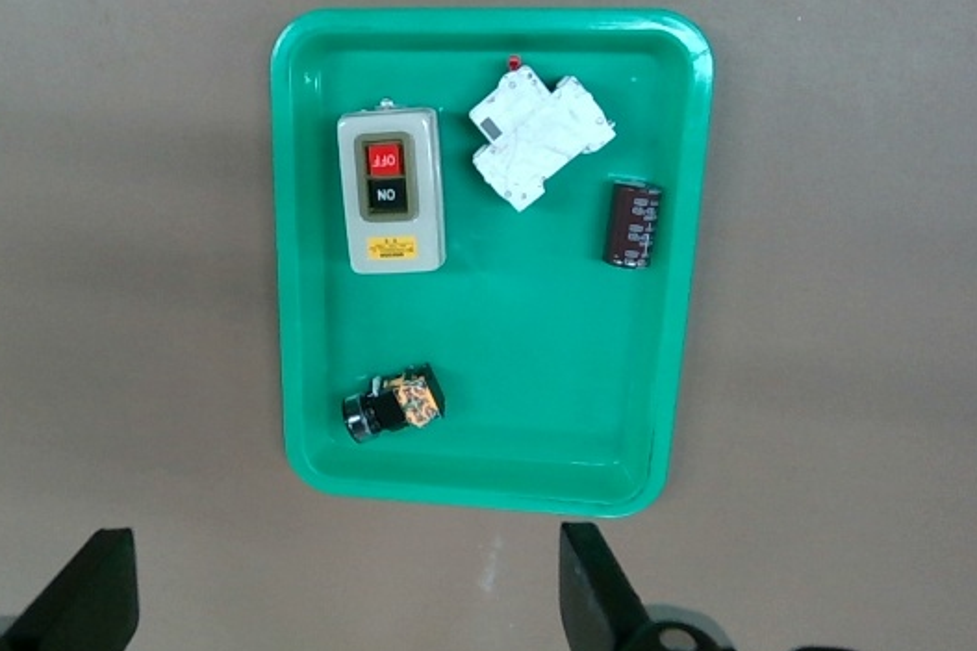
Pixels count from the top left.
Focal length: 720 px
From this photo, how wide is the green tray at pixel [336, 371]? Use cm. around 26.5 centimeters
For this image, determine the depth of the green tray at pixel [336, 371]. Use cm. around 52.1 centimeters
